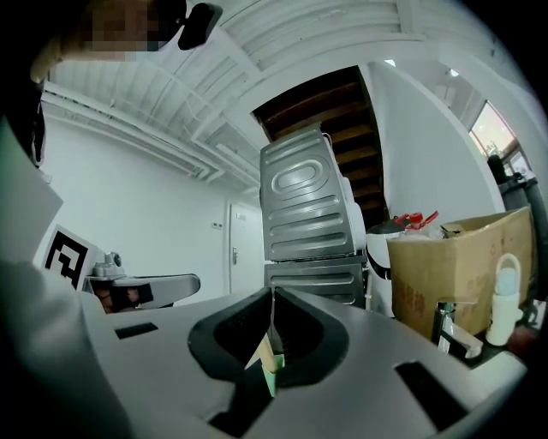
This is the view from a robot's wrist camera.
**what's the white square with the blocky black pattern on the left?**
a printed marker tag

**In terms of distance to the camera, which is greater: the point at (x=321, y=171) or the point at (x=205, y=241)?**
The point at (x=205, y=241).

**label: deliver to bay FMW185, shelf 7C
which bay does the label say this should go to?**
bay FMW185

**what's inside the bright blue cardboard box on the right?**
the box is brown, not blue, and what's in it isn't clear

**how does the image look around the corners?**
the corners are dark, with a strong fisheye curve to the view.

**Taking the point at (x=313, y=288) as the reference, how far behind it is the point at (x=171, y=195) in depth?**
100.4 cm.

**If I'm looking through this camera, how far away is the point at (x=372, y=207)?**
178.8 cm.

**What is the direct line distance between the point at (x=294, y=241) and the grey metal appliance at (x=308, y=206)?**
19.1 cm.

